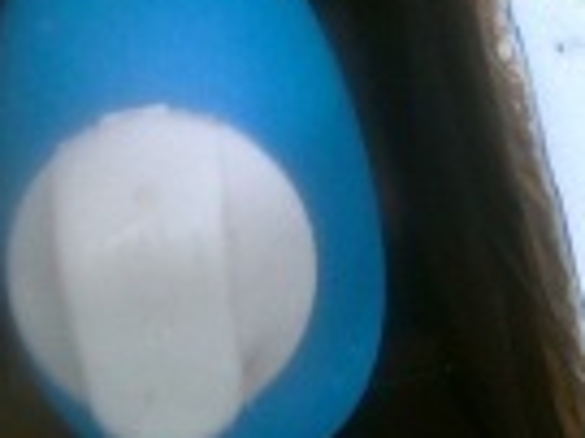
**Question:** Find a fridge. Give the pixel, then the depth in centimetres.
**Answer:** I can't find the fridge in this picture.

**Question:** What depth does the camera see the blue egg seen at (179, 219) at? Use centimetres.
**Answer:** 8.9 centimetres

